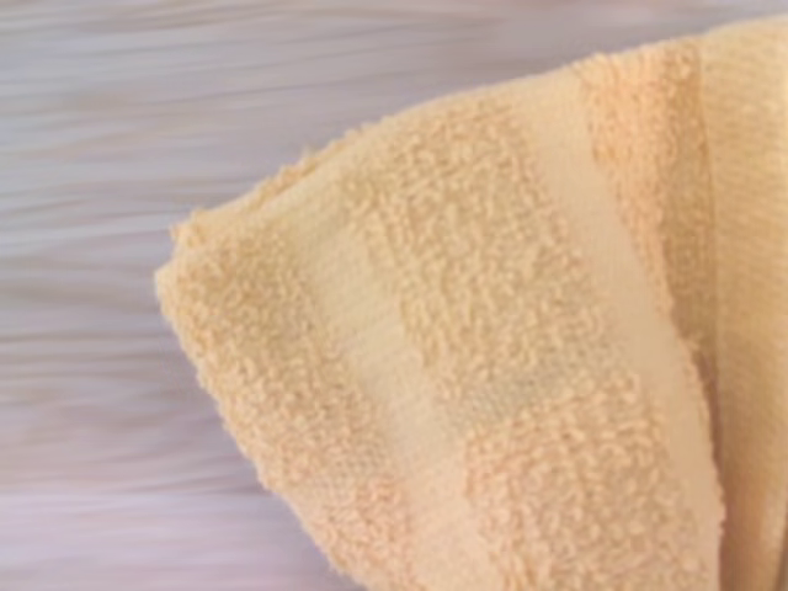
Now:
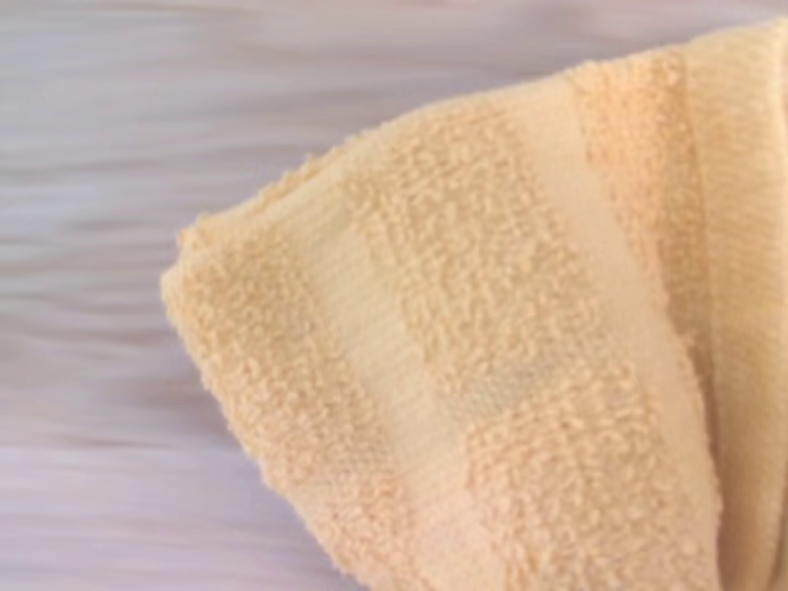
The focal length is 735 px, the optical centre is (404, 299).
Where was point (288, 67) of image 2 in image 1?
[460, 88]
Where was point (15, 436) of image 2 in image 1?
[193, 484]
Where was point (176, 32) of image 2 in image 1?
[338, 52]
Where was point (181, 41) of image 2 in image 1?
[344, 61]
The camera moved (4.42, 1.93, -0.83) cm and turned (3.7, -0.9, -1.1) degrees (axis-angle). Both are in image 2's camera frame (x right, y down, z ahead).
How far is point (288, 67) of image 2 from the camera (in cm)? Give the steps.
In image 1: (460, 88)
Lens distortion: small
Corrected for the turn = (460, 88) rotated by (-3.7, 0.9, 1.1) degrees = (474, 139)
Shift in x = 474 - 288 = 186 px
Pixels from centre = 474 - 404 = 70 px
Depth = (focal length · move right - pixels from centre · move ahead) / shift = (735 · 4.42 - 70 · (-0.83)) / 186 = (3248.7 - (-58.1)) / 186 = 3306.8 / 186 = 17.8 cm
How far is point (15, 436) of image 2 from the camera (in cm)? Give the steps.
In image 1: (193, 484)
Lens distortion: small
Corrected for the turn = (193, 484) rotated by (-3.7, 0.9, 1.1) degrees = (198, 530)
Shift in x = 198 - 15 = 183 px
Pixels from centre = 198 - 404 = -206 px
Depth = (focal length · move right - pixels from centre · move ahead) / shift = (735 · 4.42 - (-206) · (-0.83)) / 183 = (3248.7 - 170.98) / 183 = 3077.72 / 183 = 16.8 cm
